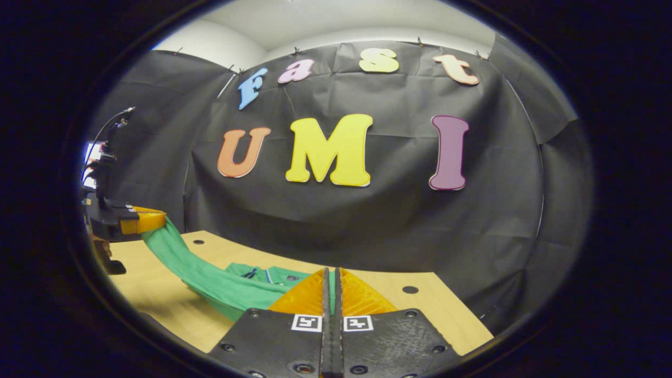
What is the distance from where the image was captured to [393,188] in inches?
21.98

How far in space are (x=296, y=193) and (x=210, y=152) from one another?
61.4cm

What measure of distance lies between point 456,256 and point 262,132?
3.354ft

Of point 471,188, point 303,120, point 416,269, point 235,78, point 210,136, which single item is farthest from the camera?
point 235,78

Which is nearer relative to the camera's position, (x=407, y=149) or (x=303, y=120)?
(x=407, y=149)

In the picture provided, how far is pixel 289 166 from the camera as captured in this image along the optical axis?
66.3cm

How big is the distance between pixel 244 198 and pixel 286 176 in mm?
234

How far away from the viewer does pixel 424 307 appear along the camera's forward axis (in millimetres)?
312

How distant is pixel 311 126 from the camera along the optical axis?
0.655 metres

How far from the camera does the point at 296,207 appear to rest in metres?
0.637

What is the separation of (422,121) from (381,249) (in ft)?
1.840

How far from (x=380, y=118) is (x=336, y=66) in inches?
17.49

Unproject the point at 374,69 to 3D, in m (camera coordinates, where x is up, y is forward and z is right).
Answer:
(0.639, 0.605, 0.182)

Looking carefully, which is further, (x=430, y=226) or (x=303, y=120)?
(x=303, y=120)

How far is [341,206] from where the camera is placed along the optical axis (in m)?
0.601

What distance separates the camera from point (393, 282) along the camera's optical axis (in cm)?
48.4

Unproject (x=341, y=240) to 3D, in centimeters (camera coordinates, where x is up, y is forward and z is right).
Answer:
(-21.6, 61.5, 2.0)

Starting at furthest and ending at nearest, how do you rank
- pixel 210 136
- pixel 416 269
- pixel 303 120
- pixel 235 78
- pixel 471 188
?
pixel 235 78 > pixel 210 136 > pixel 303 120 > pixel 416 269 > pixel 471 188

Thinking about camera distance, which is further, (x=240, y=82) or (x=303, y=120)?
(x=240, y=82)

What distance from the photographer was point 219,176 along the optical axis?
72.4cm

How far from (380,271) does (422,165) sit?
1.559 feet

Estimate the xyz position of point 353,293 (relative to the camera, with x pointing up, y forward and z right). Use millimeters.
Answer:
(-79, 94, 12)

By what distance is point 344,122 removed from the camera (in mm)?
620
